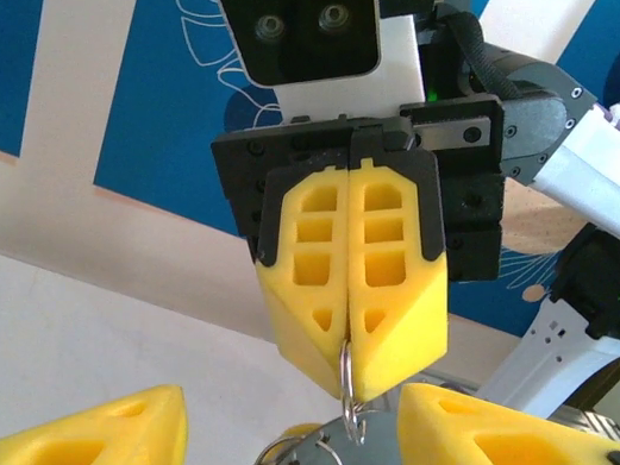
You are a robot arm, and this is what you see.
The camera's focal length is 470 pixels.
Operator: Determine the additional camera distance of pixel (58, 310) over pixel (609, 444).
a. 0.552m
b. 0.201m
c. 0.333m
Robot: a. 0.552m
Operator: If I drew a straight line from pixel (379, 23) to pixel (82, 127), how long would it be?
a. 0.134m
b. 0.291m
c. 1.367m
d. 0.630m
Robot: d. 0.630m
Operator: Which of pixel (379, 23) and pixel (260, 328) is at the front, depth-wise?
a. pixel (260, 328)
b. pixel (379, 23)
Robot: b. pixel (379, 23)
